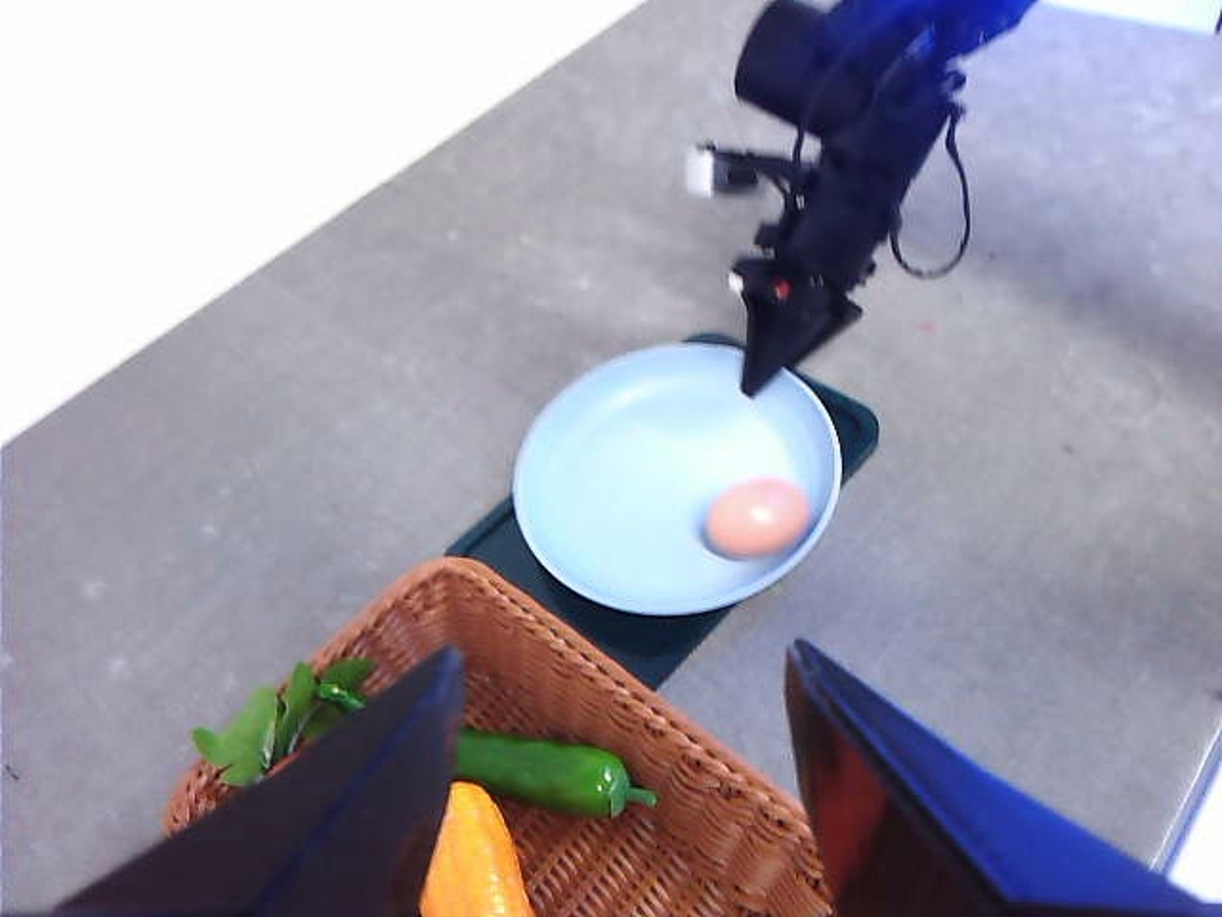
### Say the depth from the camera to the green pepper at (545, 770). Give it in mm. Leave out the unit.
422

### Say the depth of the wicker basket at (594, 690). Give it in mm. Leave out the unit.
429

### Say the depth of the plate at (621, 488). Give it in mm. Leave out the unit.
579

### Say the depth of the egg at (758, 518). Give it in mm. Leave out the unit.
514

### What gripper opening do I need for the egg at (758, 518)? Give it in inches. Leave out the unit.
2.5

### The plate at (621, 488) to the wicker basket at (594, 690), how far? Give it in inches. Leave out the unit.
7.0

